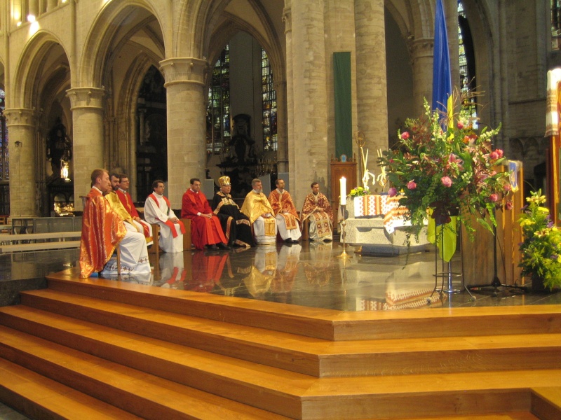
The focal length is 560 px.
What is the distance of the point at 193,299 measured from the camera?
15.2ft

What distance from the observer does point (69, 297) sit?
231 inches

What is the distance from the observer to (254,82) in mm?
25344

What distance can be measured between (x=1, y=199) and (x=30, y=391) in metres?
27.1

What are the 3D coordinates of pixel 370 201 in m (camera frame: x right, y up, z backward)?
(1.50, 0.15, -9.30)

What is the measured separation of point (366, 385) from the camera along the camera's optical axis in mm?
3266

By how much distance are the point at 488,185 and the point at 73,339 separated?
368 cm

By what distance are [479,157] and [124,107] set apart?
2383 cm

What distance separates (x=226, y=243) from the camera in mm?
10586

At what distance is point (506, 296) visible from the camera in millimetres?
4590

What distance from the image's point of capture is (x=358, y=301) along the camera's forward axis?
14.6 ft

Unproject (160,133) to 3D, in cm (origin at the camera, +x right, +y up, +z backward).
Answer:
(-584, 375, -2722)

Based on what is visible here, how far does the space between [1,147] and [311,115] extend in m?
23.8

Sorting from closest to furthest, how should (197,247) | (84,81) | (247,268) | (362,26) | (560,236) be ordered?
(560,236) → (247,268) → (197,247) → (362,26) → (84,81)

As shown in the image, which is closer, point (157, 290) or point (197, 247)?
point (157, 290)

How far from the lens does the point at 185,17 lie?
15562 mm

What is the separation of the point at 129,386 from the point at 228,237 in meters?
6.92

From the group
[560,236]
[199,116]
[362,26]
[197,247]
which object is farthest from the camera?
[199,116]

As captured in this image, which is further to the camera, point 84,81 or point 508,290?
point 84,81

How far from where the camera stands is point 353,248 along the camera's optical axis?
9.71 meters

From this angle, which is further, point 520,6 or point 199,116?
point 520,6

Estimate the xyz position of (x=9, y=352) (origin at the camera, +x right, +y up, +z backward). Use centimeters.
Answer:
(-245, -129, -504)

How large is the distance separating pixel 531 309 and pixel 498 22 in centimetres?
1747
